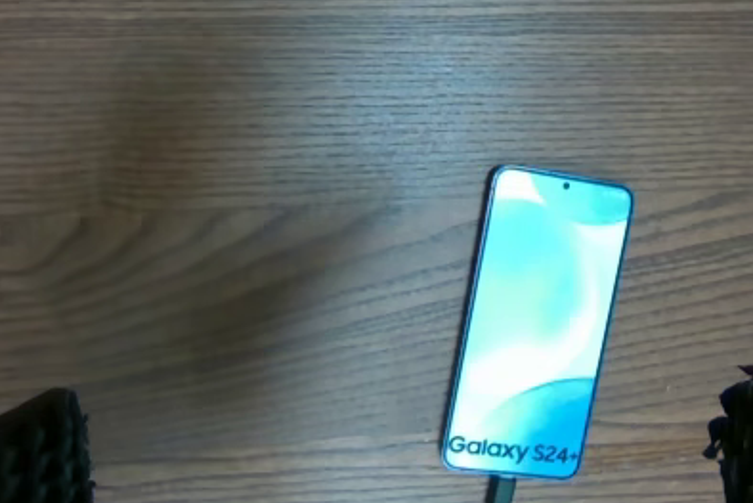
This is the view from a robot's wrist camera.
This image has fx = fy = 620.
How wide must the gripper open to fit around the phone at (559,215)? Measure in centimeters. My estimate is 7.4 centimeters.
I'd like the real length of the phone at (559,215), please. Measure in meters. Best guess, 0.158 meters.
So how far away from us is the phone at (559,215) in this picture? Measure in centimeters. Maybe 31.0 centimeters.
